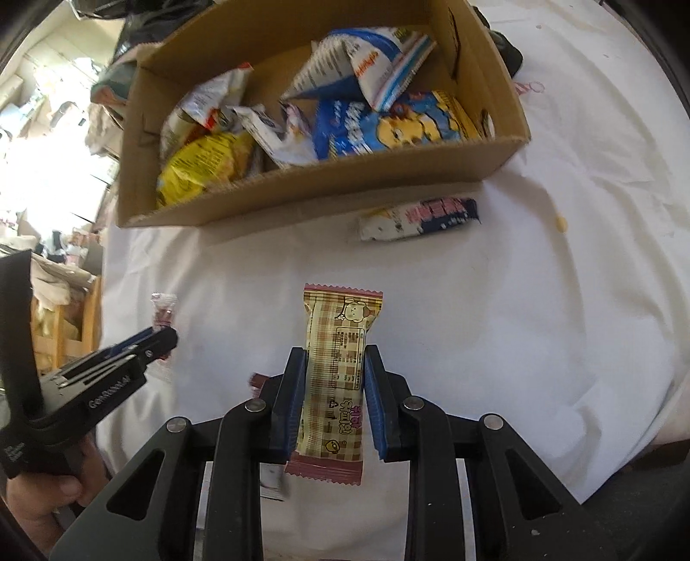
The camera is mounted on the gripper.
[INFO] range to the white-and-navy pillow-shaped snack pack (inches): 6
